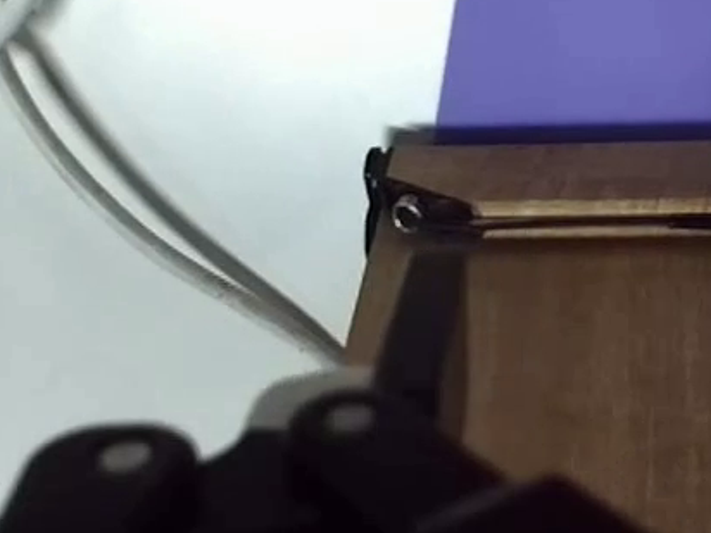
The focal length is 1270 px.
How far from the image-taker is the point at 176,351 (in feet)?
1.69

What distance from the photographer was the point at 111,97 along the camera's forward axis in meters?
0.48

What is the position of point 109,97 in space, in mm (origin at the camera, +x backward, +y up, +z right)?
(-478, 62, -87)

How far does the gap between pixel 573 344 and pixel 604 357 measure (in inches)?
0.45

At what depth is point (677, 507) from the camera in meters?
0.34

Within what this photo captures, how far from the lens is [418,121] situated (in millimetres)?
454

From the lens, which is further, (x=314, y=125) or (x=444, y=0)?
(x=314, y=125)

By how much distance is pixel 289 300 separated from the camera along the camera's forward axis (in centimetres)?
49.8

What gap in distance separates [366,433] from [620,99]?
337 millimetres

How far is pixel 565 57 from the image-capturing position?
431 mm

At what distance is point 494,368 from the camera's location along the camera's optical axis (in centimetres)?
38.7

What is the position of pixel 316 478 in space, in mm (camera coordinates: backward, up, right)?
(-112, -18, -3)

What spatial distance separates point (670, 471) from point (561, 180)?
0.356ft

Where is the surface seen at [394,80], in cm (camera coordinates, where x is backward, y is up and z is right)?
(-45.0, 6.6, 1.4)

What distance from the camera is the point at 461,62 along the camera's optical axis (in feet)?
1.45

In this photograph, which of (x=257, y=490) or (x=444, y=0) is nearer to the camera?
(x=257, y=490)

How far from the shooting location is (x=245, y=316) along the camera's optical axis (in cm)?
49.5

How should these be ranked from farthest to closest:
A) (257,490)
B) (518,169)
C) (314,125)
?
(314,125)
(518,169)
(257,490)

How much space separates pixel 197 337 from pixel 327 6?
144mm

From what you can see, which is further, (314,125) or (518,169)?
(314,125)

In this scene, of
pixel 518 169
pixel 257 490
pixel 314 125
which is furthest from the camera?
pixel 314 125

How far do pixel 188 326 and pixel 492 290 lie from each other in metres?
0.15

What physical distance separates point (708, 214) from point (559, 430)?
8.8cm
